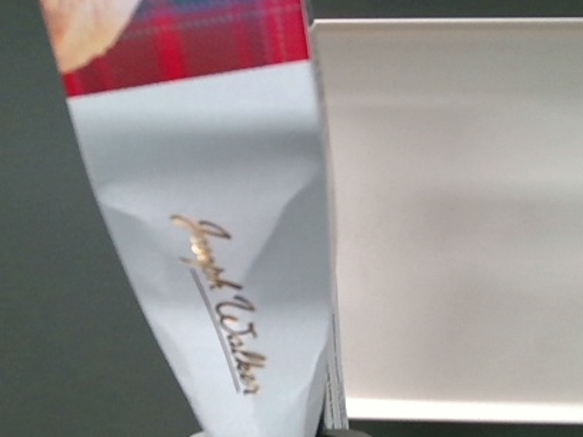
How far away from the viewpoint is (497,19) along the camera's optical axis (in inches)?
14.18

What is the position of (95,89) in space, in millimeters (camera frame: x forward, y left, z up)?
(100, 35, 23)

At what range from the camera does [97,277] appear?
0.425 metres

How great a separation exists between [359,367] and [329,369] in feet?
0.999

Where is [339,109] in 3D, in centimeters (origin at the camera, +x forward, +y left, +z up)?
(38.5, -3.4, 7.6)

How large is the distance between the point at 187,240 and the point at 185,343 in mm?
20

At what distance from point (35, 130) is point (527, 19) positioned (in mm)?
354

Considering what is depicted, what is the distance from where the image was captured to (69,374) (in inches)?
17.22

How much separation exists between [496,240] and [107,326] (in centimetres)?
29.6

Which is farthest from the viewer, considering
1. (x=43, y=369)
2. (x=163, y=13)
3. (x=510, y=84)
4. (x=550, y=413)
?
(x=43, y=369)

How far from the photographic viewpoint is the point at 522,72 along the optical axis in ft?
1.204

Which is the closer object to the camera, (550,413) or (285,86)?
(285,86)

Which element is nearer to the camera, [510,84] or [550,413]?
[510,84]

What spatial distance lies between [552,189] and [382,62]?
0.149 meters

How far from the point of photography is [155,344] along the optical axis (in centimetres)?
42.7

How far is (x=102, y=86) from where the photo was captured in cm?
9.9

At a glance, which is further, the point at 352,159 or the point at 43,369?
the point at 43,369

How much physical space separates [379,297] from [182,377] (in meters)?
0.307

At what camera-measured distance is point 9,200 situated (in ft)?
1.388

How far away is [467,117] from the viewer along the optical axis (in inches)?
14.82

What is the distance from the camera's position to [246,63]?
0.323ft

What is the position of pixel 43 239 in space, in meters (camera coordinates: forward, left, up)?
(0.425, 0.185, -0.016)

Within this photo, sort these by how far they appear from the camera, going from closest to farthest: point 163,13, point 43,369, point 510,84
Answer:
1. point 163,13
2. point 510,84
3. point 43,369
